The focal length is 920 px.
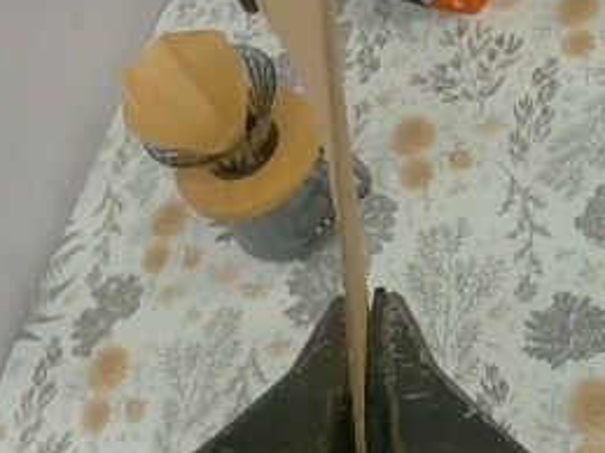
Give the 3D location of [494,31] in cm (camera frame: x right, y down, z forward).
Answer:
(17.2, -17.4, 80.4)

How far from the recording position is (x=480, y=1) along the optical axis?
81.6 cm

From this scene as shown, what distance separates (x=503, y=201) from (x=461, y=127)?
8.8cm

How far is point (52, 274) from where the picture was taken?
34.91 inches

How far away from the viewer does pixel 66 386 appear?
31.86 inches

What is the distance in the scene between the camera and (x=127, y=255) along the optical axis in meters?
0.858

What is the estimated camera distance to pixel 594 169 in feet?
2.266

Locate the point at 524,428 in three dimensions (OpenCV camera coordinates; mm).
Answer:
(151, 137, 615)

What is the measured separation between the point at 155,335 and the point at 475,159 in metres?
0.309

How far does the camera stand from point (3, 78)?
860 millimetres

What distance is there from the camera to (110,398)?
2.568 feet

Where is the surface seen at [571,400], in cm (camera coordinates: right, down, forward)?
(18.2, 11.8, 61.0)

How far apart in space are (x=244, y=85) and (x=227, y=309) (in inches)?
8.56

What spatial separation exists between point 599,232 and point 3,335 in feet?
1.759

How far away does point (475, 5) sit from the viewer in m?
0.816

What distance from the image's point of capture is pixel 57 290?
0.874 meters
